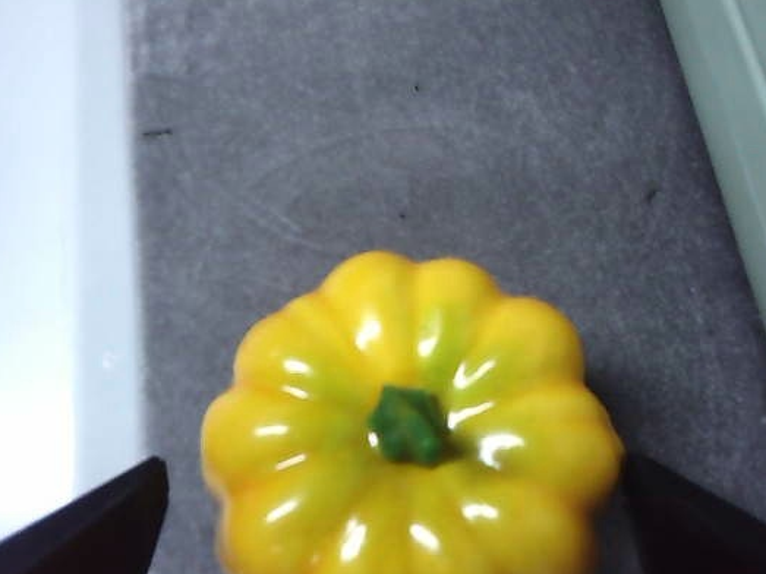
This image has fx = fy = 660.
How much should the end effector move right or left, up or down, and forward or back to get to the pumpkin at pixel (x=404, y=459)?
0.1 cm right; 1.0 cm up; 1.0 cm back
